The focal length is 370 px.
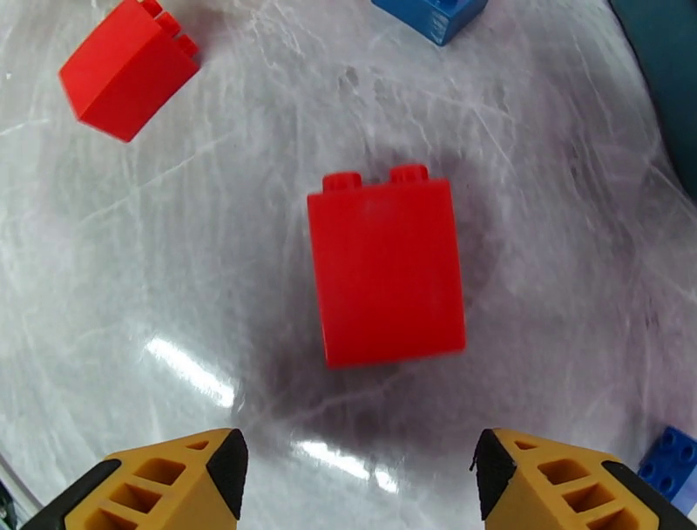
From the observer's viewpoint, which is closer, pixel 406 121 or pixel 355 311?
pixel 355 311

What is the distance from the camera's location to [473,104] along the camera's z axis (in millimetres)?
107

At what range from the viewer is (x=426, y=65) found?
107mm

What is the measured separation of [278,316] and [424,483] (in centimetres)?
7.8

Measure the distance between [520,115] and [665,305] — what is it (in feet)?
0.321

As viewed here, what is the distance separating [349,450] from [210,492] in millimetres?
58

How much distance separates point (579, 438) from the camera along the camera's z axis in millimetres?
110

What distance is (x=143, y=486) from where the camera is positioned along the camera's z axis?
54 millimetres

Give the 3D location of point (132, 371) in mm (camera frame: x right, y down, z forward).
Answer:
(-83, 39, 113)

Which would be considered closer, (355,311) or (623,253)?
(355,311)

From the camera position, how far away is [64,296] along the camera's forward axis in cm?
11.2

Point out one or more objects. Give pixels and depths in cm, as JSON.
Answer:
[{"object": "large red brick", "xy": [385, 271], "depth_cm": 7.9}]

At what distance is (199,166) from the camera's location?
0.360 ft

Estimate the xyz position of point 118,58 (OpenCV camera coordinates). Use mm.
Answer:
(-73, -63, 78)

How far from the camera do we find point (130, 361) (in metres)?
0.113

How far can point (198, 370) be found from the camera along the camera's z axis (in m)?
0.112

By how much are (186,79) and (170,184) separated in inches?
1.54
